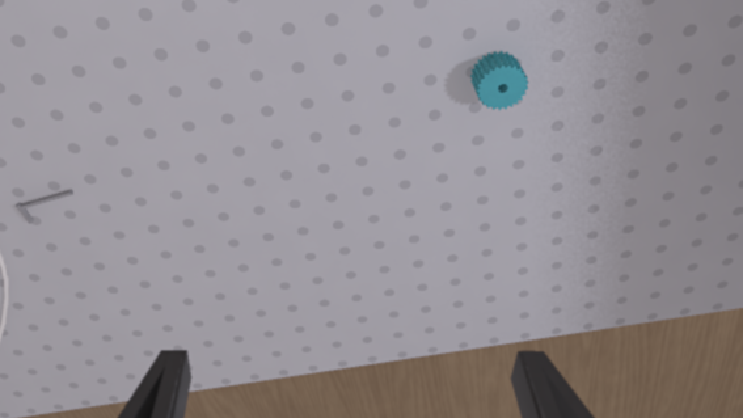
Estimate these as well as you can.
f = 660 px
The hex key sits 43.8cm from the camera.
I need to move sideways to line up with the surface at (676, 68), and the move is 20.8cm to the right.
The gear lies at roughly 37.7cm from the camera.
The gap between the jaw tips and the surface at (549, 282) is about 41.1cm.
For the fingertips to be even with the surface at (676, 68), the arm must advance 27.4cm.
